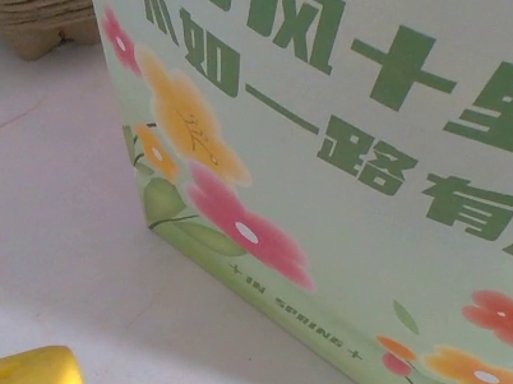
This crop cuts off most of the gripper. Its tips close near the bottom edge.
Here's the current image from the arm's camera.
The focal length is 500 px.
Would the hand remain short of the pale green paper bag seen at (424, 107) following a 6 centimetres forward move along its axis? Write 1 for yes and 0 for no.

0

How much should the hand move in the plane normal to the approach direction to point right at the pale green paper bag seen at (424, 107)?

2 centimetres to the right, 4 centimetres up.

